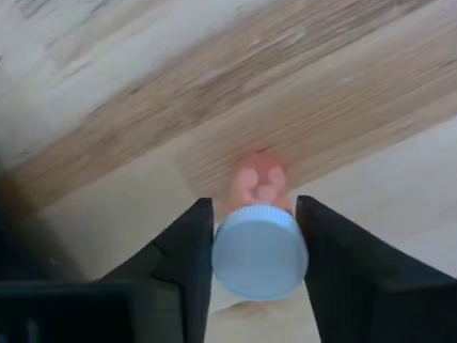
The pale round cap: how wide (cm)?
Probably around 2.4 centimetres.

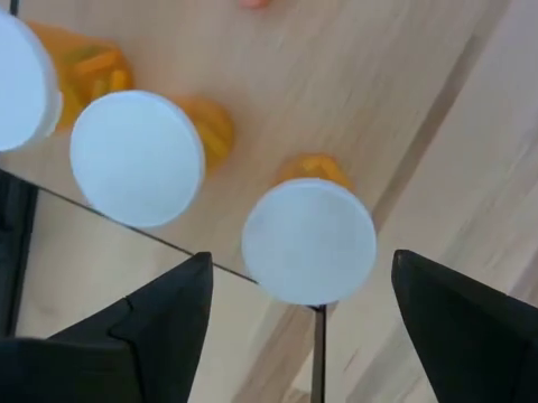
The round white cap at (137,147): how wide (cm)?
Probably around 4.5 centimetres.

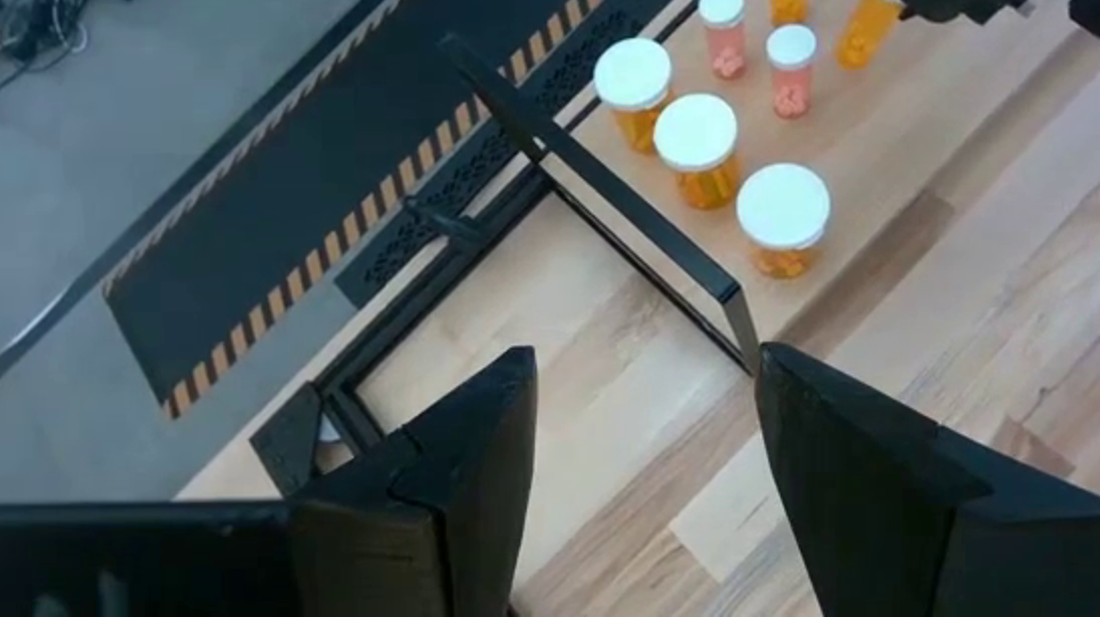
The white cap at (783,203): how wide (cm)?
Probably around 4.5 centimetres.

